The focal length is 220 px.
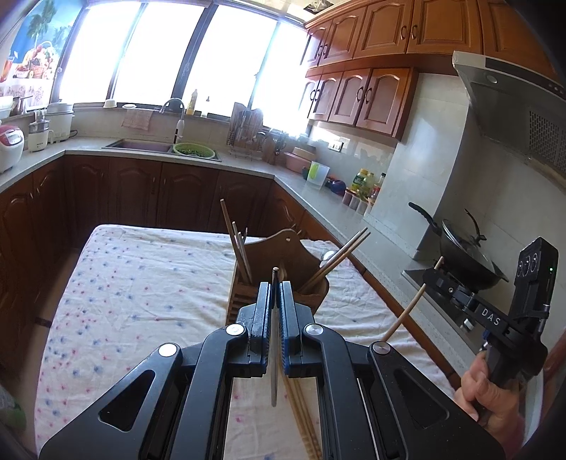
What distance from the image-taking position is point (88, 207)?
40.94 inches

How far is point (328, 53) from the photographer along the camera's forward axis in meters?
1.15

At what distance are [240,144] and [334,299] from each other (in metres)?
1.41

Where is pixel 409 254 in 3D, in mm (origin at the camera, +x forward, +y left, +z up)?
(819, -598, -97)

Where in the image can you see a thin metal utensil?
(274, 372)

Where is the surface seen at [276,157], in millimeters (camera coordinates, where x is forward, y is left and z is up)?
(1737, -34, 614)

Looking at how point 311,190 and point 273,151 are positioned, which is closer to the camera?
point 311,190

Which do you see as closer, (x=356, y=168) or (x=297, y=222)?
(x=297, y=222)

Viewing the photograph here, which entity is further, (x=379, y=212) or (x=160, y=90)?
(x=160, y=90)

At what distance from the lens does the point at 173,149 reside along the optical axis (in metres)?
1.28

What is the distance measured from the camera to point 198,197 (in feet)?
4.29

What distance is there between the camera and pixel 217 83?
1560mm

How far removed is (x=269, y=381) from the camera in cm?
28.4

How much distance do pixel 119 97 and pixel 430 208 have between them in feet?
7.75

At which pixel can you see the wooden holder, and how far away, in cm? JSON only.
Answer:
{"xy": [283, 255], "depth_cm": 36.1}

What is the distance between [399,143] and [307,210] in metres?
0.59

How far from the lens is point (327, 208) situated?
104.4cm

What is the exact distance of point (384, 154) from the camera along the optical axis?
4.022 ft

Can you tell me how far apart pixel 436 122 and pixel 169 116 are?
1759mm
